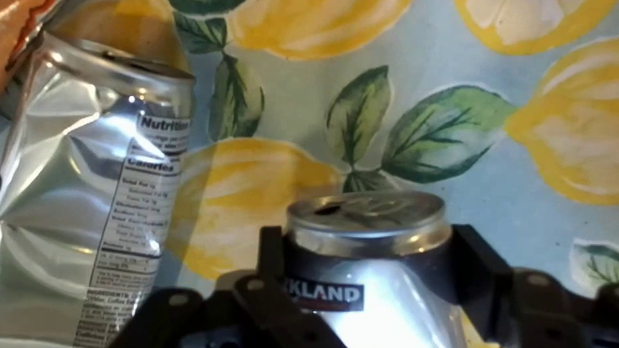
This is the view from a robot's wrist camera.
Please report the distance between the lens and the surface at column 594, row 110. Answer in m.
~0.211 meters
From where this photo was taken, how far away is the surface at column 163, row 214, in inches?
~7.4 inches
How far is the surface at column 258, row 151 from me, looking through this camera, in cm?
~21.1 centimeters
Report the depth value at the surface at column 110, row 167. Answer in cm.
~17.2 centimeters
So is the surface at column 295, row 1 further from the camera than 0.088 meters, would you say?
yes
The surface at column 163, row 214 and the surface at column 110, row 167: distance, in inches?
~1.1 inches
